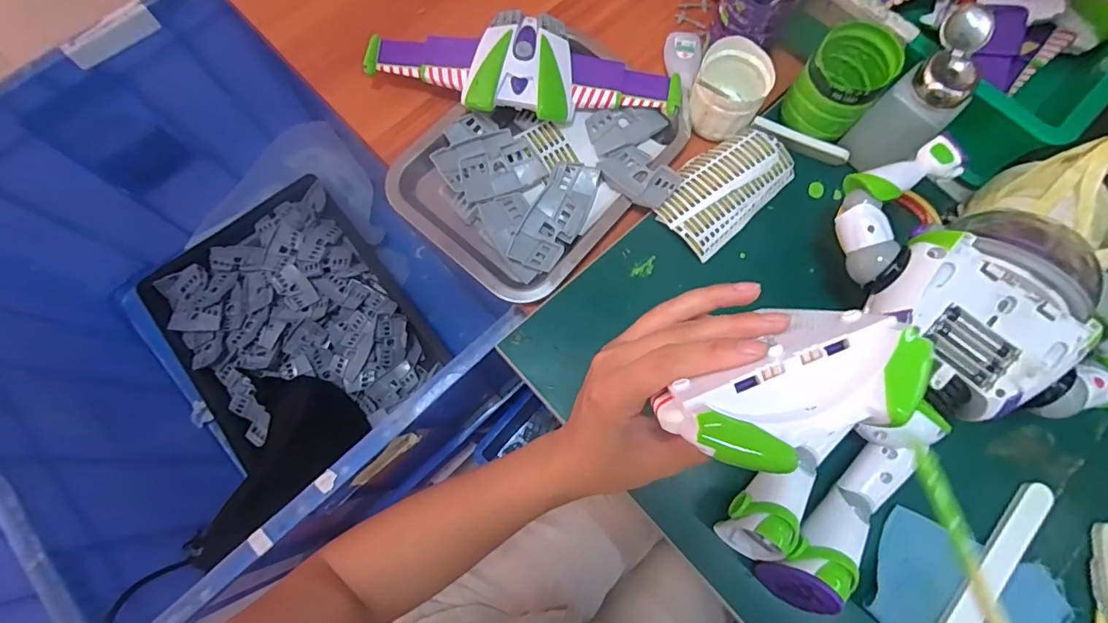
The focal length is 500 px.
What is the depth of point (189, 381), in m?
0.734
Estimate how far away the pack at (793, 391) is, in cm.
20.8
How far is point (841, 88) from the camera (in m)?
0.399
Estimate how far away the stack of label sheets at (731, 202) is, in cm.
44.8
